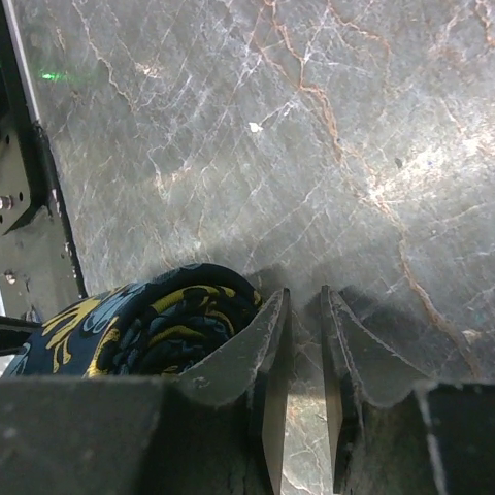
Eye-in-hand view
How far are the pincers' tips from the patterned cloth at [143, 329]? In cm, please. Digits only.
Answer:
5.2
